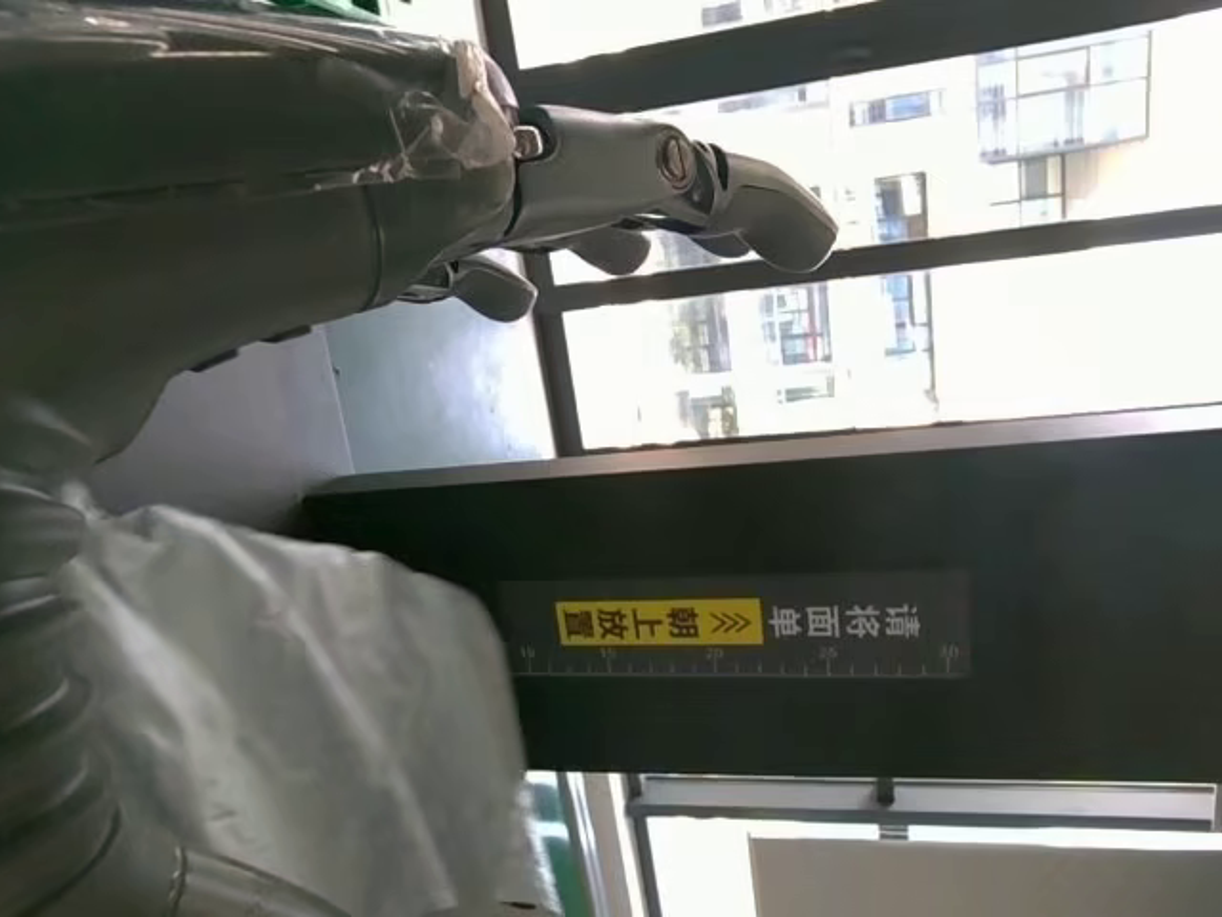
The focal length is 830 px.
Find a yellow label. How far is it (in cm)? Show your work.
Location: (606, 621)
Edges: (558, 624), (762, 621)
Span in the image = sqrt((762 - 558)^2 + (624 - 621)^2) = 204 px
Actual span ≈ 9.3 cm
Distance = focal length * actual span / span in the image = 830 * 9.3 / 204 = 37.8 cm
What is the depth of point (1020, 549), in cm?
32.7
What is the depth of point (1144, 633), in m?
0.323
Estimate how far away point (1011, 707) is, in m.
0.341
